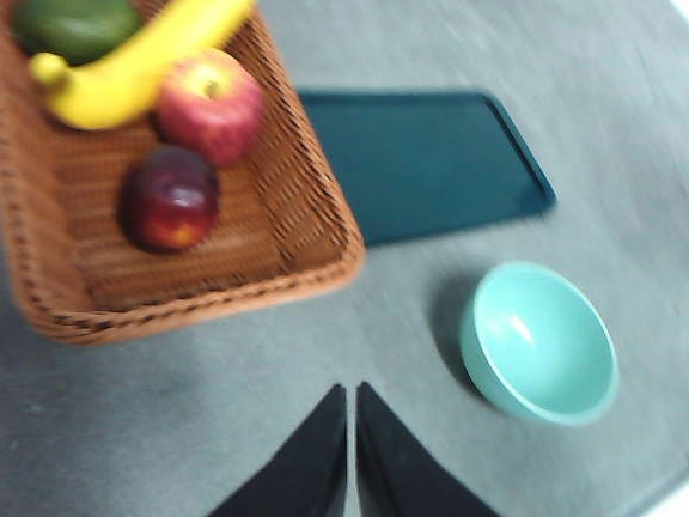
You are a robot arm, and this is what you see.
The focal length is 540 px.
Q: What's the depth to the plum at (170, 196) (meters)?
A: 0.314m, roughly.
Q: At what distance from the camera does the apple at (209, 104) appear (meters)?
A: Looks like 0.353m.
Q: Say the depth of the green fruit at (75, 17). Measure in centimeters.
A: Roughly 36.7cm.
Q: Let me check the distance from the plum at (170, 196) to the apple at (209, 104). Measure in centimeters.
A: Roughly 7.5cm in a straight line.
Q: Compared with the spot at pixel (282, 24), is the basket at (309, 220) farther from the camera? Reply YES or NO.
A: NO
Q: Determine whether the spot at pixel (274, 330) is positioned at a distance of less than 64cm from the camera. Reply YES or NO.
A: YES
